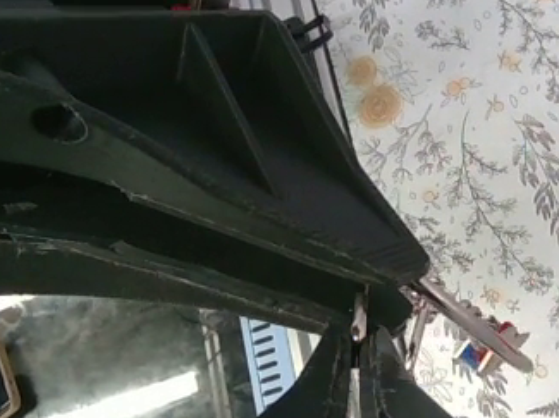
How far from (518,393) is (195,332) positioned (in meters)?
0.28

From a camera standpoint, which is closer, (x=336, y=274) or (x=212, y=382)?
(x=336, y=274)

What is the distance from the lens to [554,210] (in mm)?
475

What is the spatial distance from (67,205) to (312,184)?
0.06 m

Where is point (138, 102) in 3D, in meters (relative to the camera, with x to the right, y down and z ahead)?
(-0.032, -0.024, 0.160)

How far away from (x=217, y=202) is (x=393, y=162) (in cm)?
42.6

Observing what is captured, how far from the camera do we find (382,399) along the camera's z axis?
0.312 ft

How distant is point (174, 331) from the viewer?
60.9cm

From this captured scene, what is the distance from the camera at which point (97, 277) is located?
0.517ft

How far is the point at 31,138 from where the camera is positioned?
0.447 ft

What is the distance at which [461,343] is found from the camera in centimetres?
47.8

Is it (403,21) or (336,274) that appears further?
(403,21)

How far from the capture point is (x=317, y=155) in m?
0.16

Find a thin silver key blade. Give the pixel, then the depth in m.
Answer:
(360,319), 0.146 m

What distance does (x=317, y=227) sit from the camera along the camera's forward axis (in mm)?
142

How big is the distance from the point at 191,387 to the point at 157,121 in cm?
46.1

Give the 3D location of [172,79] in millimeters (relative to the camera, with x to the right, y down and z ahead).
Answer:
(-25, -31, 168)
